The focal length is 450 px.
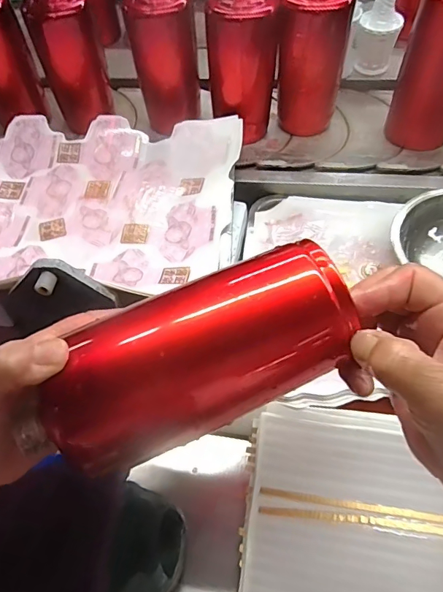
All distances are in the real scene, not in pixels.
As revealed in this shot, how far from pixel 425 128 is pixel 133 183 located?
377 millimetres

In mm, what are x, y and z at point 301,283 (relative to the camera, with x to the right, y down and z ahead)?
(41, -7, 237)

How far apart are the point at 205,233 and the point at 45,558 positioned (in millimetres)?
314

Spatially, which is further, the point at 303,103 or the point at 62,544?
the point at 303,103

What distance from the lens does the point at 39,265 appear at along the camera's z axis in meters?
0.375

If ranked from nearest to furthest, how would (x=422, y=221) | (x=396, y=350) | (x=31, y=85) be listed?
1. (x=396, y=350)
2. (x=422, y=221)
3. (x=31, y=85)

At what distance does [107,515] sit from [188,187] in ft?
1.155

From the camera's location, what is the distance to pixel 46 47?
1.851 ft

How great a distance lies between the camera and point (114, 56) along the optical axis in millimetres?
788

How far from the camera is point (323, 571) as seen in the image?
13.20 inches

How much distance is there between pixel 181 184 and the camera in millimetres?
537

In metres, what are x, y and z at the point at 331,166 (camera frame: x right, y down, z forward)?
(0.142, -0.168, 0.588)

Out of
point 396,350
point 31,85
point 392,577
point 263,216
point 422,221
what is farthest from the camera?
point 31,85

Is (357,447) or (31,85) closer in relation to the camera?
(357,447)

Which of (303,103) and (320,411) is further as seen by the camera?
(303,103)

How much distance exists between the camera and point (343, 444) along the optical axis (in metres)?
0.383

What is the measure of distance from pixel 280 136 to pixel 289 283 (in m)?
0.454

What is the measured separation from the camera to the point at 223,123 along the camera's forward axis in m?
0.572

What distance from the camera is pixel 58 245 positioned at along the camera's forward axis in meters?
0.491

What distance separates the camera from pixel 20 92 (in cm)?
61.7

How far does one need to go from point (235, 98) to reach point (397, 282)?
42.8cm

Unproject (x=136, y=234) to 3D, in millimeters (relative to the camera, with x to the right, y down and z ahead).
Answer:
(-94, -67, 497)

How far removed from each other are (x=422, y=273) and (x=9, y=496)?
328 mm
